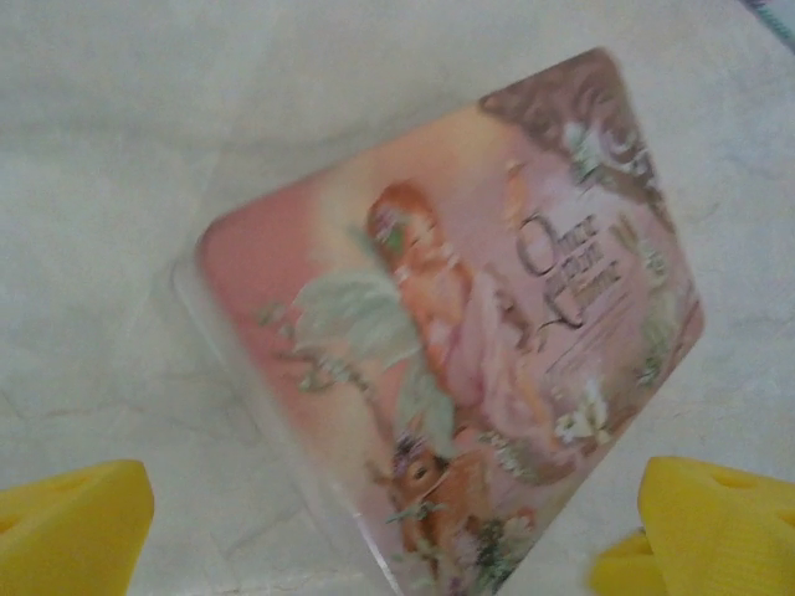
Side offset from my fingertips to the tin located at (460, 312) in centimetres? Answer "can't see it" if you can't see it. 2.7 centimeters right
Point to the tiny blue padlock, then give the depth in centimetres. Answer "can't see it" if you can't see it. can't see it
